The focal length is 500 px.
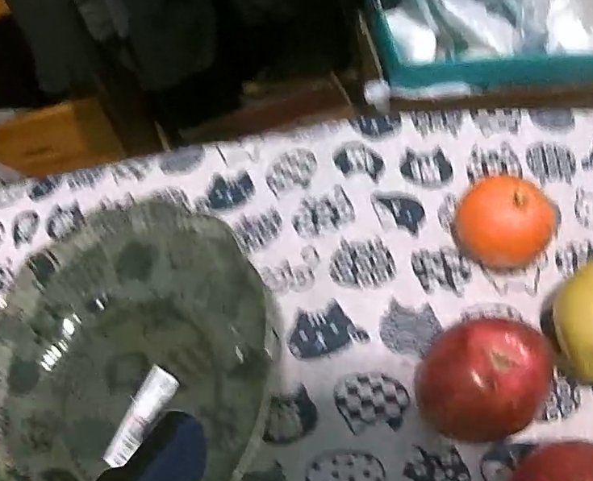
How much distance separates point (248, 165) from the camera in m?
0.38

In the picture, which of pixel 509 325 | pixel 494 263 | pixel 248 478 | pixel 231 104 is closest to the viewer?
pixel 509 325

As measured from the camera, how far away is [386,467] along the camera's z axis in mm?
229

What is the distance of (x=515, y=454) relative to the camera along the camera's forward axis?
233mm

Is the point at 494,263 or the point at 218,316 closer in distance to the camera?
the point at 494,263

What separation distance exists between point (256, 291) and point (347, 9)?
0.47 meters

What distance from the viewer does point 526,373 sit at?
0.21m

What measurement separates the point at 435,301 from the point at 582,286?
0.09 metres

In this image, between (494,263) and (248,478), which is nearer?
(248,478)

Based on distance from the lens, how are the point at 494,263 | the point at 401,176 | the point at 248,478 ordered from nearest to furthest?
the point at 248,478 → the point at 494,263 → the point at 401,176

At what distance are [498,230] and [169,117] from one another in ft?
2.38

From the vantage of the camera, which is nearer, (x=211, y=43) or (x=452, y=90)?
(x=452, y=90)

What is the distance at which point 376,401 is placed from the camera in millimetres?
252

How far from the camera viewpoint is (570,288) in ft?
0.78

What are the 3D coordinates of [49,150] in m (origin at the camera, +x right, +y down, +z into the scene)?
(-0.479, -0.173, 0.854)

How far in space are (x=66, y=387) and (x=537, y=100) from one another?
0.53 meters

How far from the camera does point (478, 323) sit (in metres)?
0.22

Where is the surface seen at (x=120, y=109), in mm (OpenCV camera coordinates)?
(-318, -228, 819)

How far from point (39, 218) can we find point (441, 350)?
358 mm

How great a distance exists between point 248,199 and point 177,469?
0.917 ft

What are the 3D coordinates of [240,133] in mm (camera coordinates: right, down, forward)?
(-92, -168, 771)

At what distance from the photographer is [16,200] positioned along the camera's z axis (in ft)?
1.38

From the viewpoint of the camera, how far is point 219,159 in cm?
38.7
